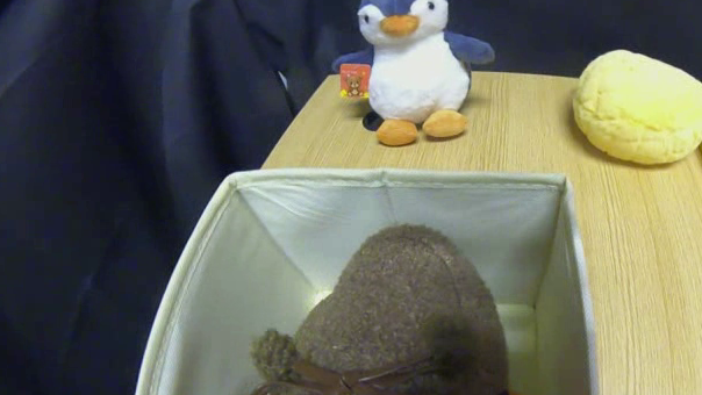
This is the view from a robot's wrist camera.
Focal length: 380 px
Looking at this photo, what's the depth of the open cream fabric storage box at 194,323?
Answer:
approx. 19.2 cm
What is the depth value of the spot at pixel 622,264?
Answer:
approx. 27.5 cm
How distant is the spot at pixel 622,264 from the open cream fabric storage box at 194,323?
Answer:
approx. 34.4 cm
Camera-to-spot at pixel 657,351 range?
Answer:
approx. 20.8 cm
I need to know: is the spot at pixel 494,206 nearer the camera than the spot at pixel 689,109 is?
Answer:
yes
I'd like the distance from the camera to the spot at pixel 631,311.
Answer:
approx. 24.1 cm
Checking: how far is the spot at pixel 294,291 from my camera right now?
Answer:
approx. 28.3 cm
